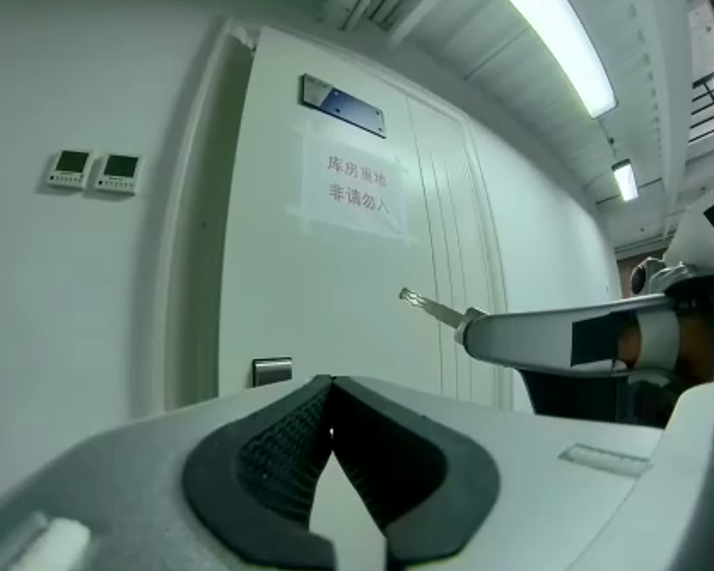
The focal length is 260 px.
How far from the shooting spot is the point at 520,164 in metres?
1.322

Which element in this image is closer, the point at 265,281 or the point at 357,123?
the point at 265,281

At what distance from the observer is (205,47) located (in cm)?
44.4

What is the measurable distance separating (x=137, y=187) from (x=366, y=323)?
54.4cm

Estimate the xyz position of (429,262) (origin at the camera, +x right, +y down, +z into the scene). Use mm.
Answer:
(204, -62, 716)

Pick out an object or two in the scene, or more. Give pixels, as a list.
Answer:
- key [426, 306]

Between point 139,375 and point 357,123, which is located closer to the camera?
point 139,375

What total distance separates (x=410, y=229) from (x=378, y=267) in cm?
17.0

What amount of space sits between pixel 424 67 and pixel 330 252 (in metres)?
1.165

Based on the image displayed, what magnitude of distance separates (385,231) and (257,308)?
1.187 feet

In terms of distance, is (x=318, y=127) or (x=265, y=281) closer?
(x=265, y=281)

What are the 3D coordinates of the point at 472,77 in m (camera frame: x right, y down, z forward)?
(0.745, -1.230, 1.228)

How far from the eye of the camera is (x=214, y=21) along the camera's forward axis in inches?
18.07

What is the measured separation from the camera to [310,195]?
510 mm

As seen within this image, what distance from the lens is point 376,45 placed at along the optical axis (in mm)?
828

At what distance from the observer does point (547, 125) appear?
162.2cm

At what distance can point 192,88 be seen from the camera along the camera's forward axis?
0.424 meters

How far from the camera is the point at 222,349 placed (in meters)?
0.379
